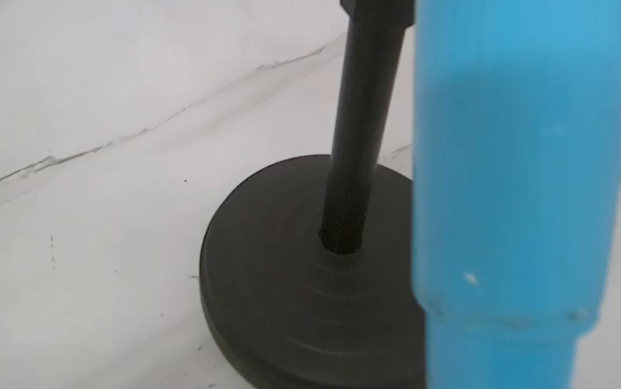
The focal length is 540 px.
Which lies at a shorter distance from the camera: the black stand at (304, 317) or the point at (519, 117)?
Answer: The point at (519, 117)
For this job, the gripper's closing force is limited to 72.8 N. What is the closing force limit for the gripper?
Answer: 72.8 N
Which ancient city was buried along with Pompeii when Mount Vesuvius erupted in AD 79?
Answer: Herculaneum was also buried by the eruption.
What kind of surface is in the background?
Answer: A white surface with grey, marble-like veins
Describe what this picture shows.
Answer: A black pole on a round black base stands on a white veined surface, with a smooth blue object close to the camera on the right.
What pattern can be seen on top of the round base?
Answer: Faint concentric rings
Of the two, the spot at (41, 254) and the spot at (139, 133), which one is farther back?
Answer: The spot at (139, 133)
